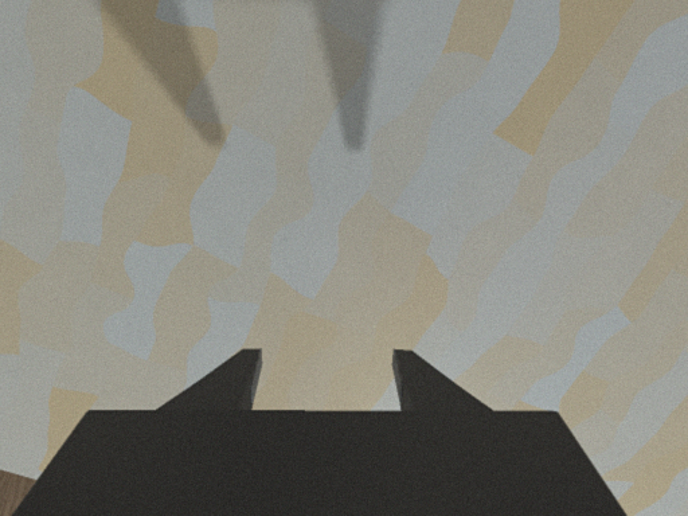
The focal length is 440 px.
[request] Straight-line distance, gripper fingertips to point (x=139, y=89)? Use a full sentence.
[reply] From the fingertips, the distance to point (x=139, y=89) comes to 13 cm.
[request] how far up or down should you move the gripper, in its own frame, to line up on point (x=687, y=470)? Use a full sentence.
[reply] Measured in the wrist cam image, point (x=687, y=470)'s vertical distance from the end effector's aim line is 13 cm down.
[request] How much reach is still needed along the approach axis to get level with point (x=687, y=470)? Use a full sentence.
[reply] Point (x=687, y=470) lies ahead of the gripper tips, along the gripper axis, by 6 cm.
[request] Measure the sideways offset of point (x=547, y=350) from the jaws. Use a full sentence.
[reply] The side-to-side move that centers the gripper on point (x=547, y=350) is 12 cm to the right.
